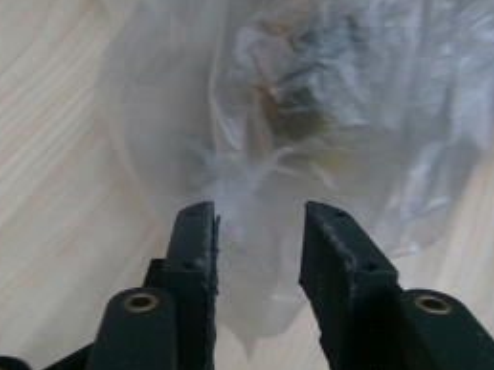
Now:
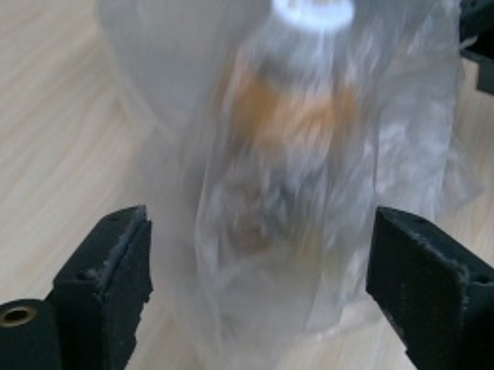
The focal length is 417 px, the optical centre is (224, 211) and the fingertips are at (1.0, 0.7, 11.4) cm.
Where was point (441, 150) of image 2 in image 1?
out of view
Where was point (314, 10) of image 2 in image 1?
out of view
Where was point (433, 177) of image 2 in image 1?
[487, 72]
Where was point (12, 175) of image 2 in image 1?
out of view
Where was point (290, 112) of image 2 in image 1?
out of view
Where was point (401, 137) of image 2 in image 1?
[453, 13]
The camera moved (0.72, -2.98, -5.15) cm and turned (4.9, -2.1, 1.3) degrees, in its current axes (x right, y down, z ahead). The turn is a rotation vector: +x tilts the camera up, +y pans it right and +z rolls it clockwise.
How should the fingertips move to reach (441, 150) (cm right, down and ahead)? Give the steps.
Match in image 1: out of view, so can't triangulate
Estimated depth ~ 24.9 cm
Right of the camera = (x - centre x) * depth / focal length = (441 - 224) * 24.9 / 417 = 13.0 cm
Down from the camera = (y - centre y) * depth / focal length = (150 - 211) * 24.9 / 417 = -3.6 cm
From the fingertips = (right, down, depth) - fingertips = (13.0, -3.6, 24.9) - (1.0, 0.7, 11.4) = (12.0, -4.3, 13.5) cm
Between the fingers? no
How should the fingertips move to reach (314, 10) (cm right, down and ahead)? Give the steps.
Match in image 1: out of view, so can't triangulate
Estimated depth ~ 14.2 cm
Right of the camera = (x - centre x) * depth / focal length = (314 - 224) * 14.2 / 417 = 3.1 cm
Down from the camera = (y - centre y) * depth / focal length = (10 - 211) * 14.2 / 417 = -6.8 cm
From the fingertips = (right, down, depth) - fingertips = (3.1, -6.8, 14.2) - (1.0, 0.7, 11.4) = (2.1, -7.5, 2.8) cm
Between the fingers? no
